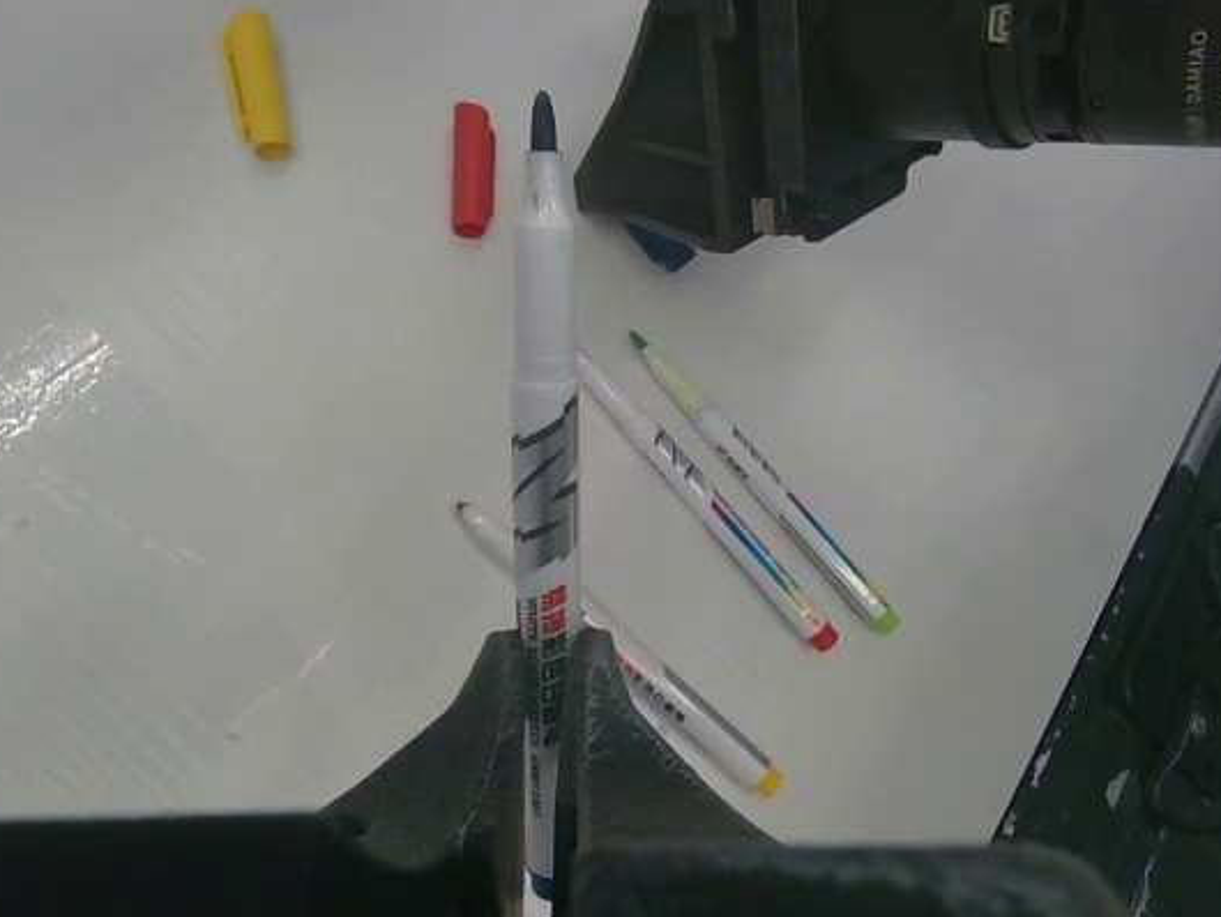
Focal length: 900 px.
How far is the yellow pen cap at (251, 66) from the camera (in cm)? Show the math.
Actual span ≈ 4.3 cm
Edge pixels: (242, 13), (268, 160)
Span in the image = √((268 - 242)² + (160 - 13)²) = 149 px
Distance = focal length × actual span / span in the image = 900 × 4.3 / 149 = 26.0 cm
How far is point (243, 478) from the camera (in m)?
0.23
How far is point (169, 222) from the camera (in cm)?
24.0
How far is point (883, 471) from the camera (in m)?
0.33
